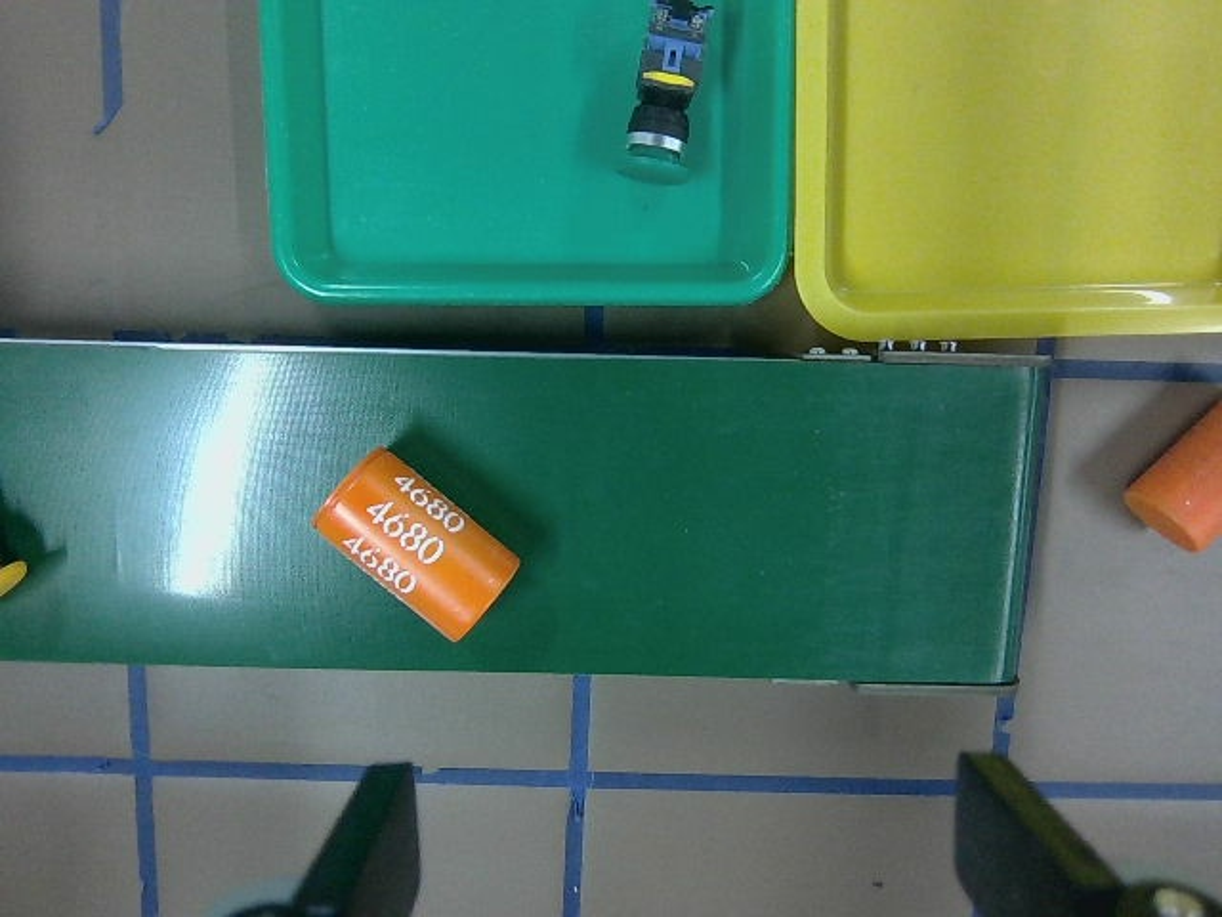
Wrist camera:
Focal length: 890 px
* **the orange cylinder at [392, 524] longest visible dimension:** 3.2 inches
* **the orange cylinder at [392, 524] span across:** 1.8 inches
